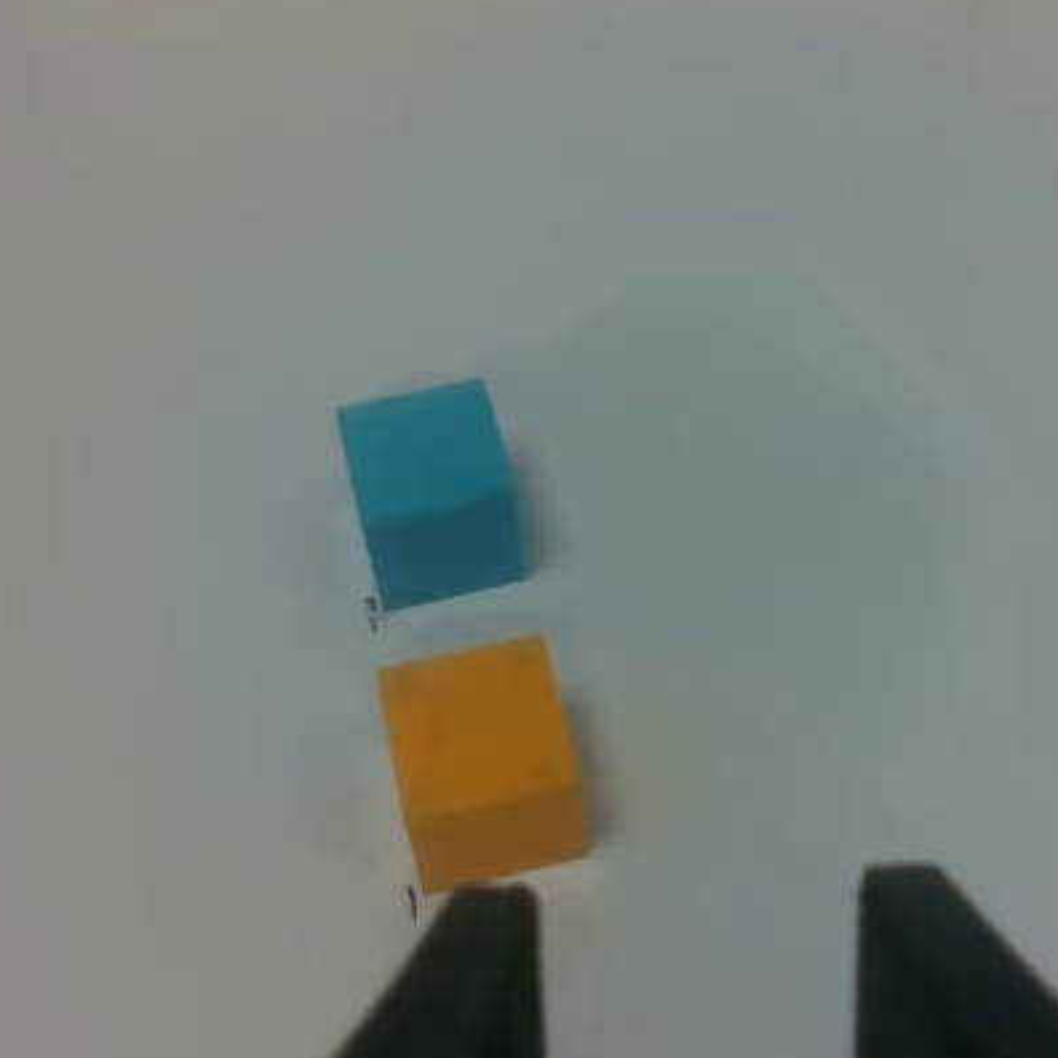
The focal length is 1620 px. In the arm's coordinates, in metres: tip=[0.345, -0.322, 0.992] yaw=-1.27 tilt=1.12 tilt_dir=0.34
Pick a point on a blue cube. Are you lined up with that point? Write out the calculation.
Blue cube: at (431, 492)
Spot straight below the gripper: below the picture
Error right in the picture ≈ -0.058 m
Error up in the picture ≈ 0.228 m
Picture right, in the arm's axes = (cos(yaw), sin(yaw)) = (cos(-1.27), sin(-1.27)) = (0.296, -0.955)
Picture up, in the arm's axes = (-sin(yaw), cos(yaw)) = (0.955, 0.296)
Move = error right × picture right + error up × picture up = -0.058 × (0.296, -0.955) + 0.228 × (0.955, 0.296) = (0.201, 0.123) m
New position = tip + move = (0.345, -0.322) + (0.201, 0.123) = (0.546, -0.199) m
Distance to move = √(0.201² + 0.123²) = 0.236 m
Lined up (within 0.02 m)? 0.236 ≥ 0.02, so no
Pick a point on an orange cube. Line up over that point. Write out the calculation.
Orange cube: at (484, 762)
Spot straight below the gripper: below the picture
Error right in the picture ≈ -0.041 m
Error up in the picture ≈ 0.150 m
Picture right, in the arm's axes = (cos(yaw), sin(yaw)) = (cos(-1.27), sin(-1.27)) = (0.296, -0.955)
Picture up, in the arm's axes = (-sin(yaw), cos(yaw)) = (0.955, 0.296)
Move = error right × picture right + error up × picture up = -0.041 × (0.296, -0.955) + 0.150 × (0.955, 0.296) = (0.131, 0.084) m
New position = tip + move = (0.345, -0.322) + (0.131, 0.084) = (0.476, -0.238) m
Distance to move = √(0.131² + 0.084²) = 0.156 m
Lined up before the move (within 0.02 m)? 0.156 ≥ 0.02, so no
